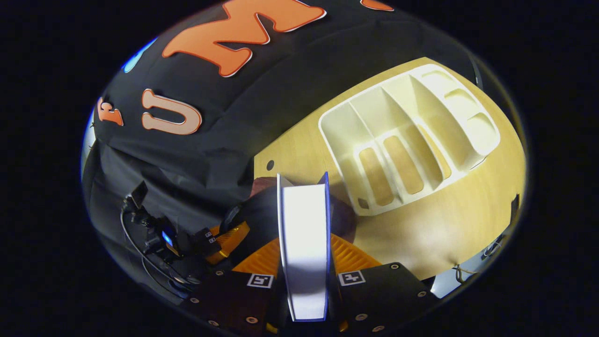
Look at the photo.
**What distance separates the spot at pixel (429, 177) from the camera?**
About 9.9 in

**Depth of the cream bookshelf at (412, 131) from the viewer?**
About 11.7 in

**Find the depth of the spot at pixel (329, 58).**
About 13.3 in

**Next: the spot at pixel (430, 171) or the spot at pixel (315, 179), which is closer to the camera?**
The spot at pixel (430, 171)

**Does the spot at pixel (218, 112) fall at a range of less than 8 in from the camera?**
No

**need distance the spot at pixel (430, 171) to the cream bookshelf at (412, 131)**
About 4.9 in

